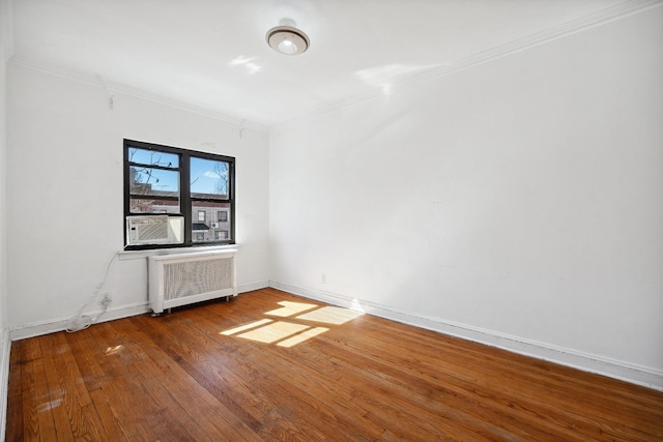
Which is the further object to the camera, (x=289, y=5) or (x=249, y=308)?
(x=249, y=308)

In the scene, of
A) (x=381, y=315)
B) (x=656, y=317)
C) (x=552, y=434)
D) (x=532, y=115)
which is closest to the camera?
(x=552, y=434)

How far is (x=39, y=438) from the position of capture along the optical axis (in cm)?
156

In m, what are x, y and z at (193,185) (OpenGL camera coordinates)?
(-1.94, 0.50, -4.09)

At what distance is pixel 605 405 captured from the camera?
1.86 metres

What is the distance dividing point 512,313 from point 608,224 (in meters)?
1.01

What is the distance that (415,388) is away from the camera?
6.64 ft

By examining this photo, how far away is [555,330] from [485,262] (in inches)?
28.9

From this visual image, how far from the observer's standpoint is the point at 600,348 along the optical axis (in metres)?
2.22

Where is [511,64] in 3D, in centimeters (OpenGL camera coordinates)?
(160, 140, -260)

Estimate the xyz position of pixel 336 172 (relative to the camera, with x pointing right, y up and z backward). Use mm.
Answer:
(63, 660, -3941)

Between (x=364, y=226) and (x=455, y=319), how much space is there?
1.45 meters

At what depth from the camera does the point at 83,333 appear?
2.91 metres

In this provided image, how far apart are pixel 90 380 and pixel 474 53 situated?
416 centimetres

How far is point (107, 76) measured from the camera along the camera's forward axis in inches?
123

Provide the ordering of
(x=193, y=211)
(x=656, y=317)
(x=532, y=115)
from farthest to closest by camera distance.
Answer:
(x=193, y=211) → (x=532, y=115) → (x=656, y=317)

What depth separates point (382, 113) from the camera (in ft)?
11.3

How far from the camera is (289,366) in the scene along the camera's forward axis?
7.58ft

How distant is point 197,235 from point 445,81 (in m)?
3.69

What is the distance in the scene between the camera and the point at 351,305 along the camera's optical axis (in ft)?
12.4

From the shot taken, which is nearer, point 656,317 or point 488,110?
point 656,317

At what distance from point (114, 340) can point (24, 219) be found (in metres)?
1.43

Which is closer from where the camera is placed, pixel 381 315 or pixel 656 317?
pixel 656 317
